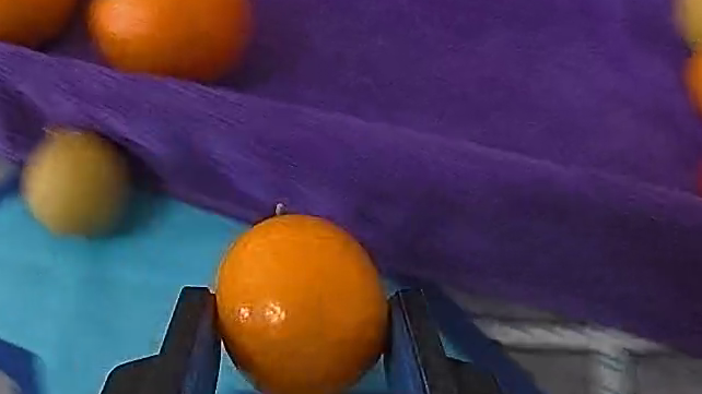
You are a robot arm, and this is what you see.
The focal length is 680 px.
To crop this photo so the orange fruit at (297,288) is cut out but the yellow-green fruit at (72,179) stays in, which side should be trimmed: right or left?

right

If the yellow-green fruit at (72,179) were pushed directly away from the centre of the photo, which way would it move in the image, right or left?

left

